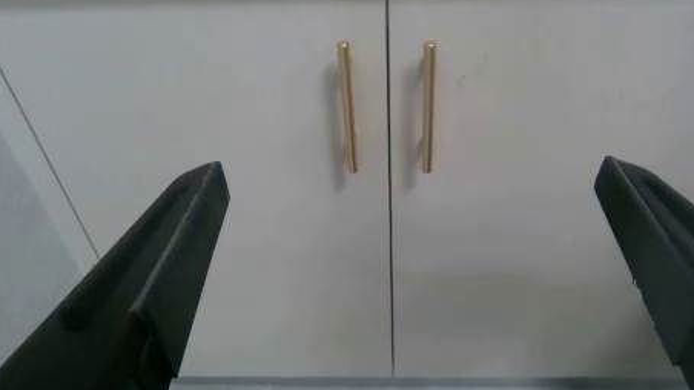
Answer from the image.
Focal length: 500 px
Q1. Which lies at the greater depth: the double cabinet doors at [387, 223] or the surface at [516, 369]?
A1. The surface at [516, 369], it's more distant.

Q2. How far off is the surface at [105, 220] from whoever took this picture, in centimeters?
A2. About 63.8 cm.

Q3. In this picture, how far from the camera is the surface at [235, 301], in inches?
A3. Approximately 28.5 in.

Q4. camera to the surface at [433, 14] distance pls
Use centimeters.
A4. Close to 45.4 cm.

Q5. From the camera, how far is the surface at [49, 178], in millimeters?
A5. It's 605 mm away.

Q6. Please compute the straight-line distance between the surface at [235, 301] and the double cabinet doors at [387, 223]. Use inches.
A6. They're about 10.3 in apart.

